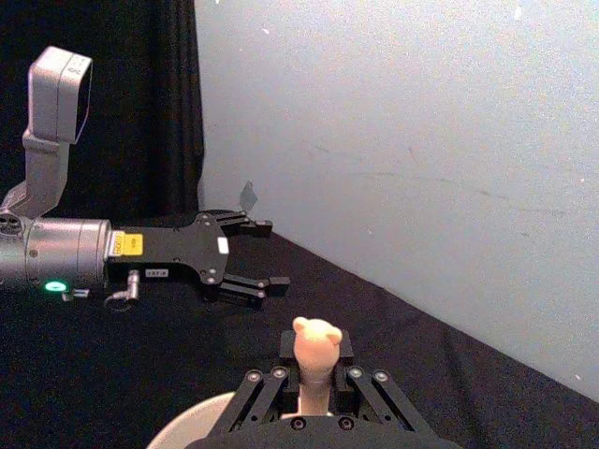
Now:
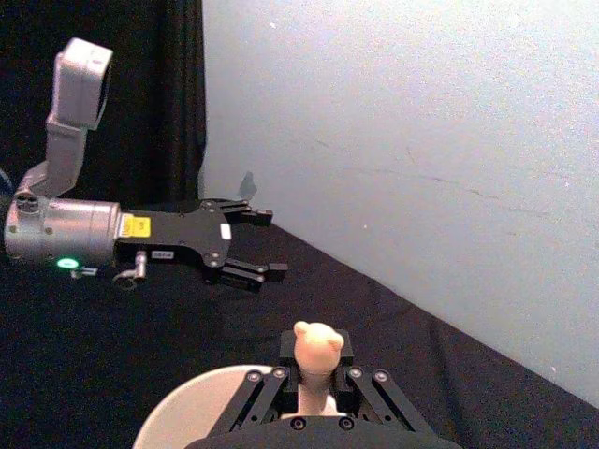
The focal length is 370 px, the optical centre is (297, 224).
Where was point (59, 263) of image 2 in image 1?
[47, 286]
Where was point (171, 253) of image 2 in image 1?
[166, 271]
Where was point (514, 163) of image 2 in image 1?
[523, 161]
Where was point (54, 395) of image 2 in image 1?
[46, 427]
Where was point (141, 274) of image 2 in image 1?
[134, 295]
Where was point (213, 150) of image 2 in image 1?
[212, 159]
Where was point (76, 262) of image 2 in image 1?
[65, 285]
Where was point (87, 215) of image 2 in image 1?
[74, 235]
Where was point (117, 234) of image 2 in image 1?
[107, 253]
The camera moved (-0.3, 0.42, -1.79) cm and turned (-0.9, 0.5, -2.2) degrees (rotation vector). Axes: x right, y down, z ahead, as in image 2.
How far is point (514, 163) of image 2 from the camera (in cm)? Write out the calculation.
Match in image 1: (523, 161)
Lens distortion: small
Without the rotation = (523, 161) rotated by (0.9, -0.5, 2.2) degrees = (522, 164)
Parallax in x = 522 - 514 = 8 px, too small to triangulate
Estimated depth ≈ 40.5 cm
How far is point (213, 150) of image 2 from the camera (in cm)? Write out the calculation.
Match in image 1: (212, 159)
Lens distortion: small
Without the rotation = (212, 159) rotated by (0.9, -0.5, 2.2) degrees = (211, 150)
Parallax in x = 211 - 213 = -2 px, too small to triangulate
Estimated depth ≈ 90.9 cm
